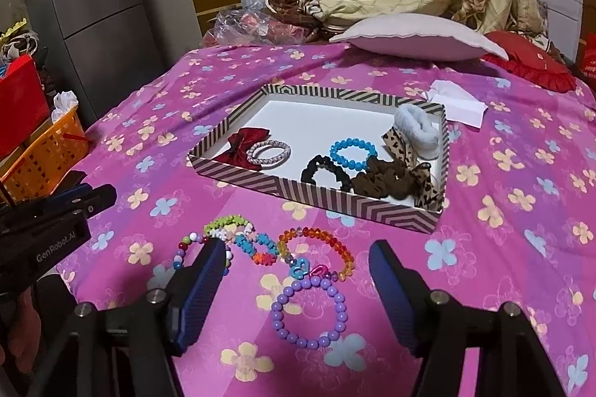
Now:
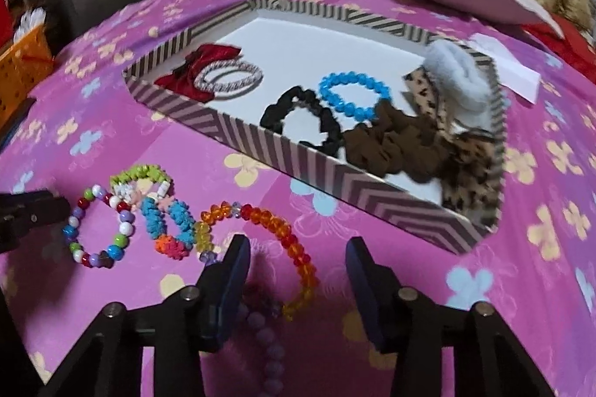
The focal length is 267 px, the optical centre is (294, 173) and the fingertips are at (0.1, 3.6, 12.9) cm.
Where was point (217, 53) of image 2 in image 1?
[253, 135]
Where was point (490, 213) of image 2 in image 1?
[440, 205]
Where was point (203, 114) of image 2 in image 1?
[266, 180]
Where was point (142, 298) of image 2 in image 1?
[251, 293]
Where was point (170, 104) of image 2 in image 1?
[236, 175]
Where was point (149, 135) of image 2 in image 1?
[220, 197]
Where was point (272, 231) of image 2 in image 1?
[322, 239]
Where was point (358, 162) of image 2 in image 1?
[363, 194]
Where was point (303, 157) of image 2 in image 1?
[333, 196]
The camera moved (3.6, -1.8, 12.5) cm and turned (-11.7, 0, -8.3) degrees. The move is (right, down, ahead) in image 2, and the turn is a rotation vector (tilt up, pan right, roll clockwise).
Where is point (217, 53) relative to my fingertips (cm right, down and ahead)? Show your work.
Match in image 1: (253, 135)
Lens distortion: too large to triangulate
Depth by eye ≈ 25.8 cm
Right of the camera ≈ -8.4 cm
Down from the camera ≈ -13.0 cm
Offset = (right, down, depth) - fingertips = (-8.4, -13.0, 25.8) - (0.1, 3.6, 12.9) = (-8.5, -16.6, 12.9) cm
Between the fingers? no
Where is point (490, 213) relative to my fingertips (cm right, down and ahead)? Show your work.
Match in image 1: (440, 205)
Lens distortion: too large to triangulate
Depth by eye ≈ 11.5 cm
Right of the camera ≈ 10.6 cm
Down from the camera ≈ 2.2 cm
Offset = (right, down, depth) - fingertips = (10.6, 2.2, 11.5) - (0.1, 3.6, 12.9) = (10.5, -1.4, -1.4) cm
Between the fingers? no
